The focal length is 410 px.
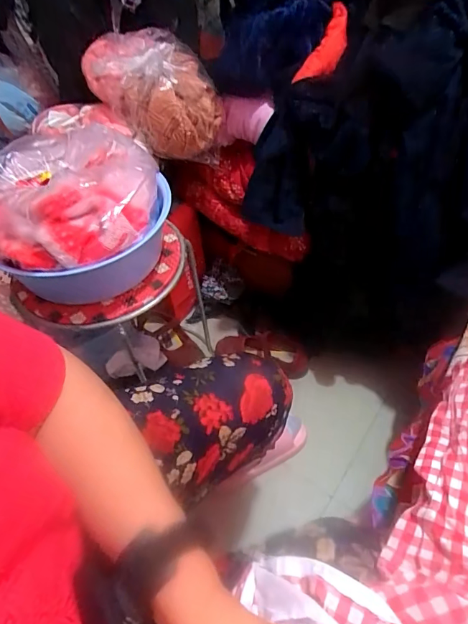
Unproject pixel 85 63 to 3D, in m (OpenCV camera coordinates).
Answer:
(-0.256, -0.427, 0.712)

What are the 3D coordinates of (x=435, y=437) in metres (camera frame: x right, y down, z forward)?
(0.225, 0.140, 0.463)

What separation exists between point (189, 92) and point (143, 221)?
11.70 inches

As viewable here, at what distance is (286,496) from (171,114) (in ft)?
2.52

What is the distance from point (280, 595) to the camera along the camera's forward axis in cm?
32.8

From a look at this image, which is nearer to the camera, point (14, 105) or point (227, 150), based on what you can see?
point (227, 150)

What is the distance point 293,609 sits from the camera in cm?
31.6

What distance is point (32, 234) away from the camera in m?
0.53

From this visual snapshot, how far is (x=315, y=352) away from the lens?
1.06 m

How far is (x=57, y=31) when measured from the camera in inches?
34.88

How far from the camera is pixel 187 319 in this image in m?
1.13

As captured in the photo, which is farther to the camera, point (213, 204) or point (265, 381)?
point (213, 204)

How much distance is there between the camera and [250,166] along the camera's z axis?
2.689 feet

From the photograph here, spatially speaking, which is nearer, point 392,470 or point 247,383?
point 247,383

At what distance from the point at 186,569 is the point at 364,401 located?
0.79 metres

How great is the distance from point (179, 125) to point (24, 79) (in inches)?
23.85

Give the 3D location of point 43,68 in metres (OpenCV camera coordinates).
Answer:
(-0.460, -0.588, 1.001)

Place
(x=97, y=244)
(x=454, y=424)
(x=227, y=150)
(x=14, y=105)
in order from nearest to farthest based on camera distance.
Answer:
(x=454, y=424), (x=97, y=244), (x=227, y=150), (x=14, y=105)

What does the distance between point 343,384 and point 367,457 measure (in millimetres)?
185

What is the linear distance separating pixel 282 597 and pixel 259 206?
66.7cm

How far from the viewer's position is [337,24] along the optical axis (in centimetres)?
65.2

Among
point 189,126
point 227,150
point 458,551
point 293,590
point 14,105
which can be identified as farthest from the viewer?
point 14,105

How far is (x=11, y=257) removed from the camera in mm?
544
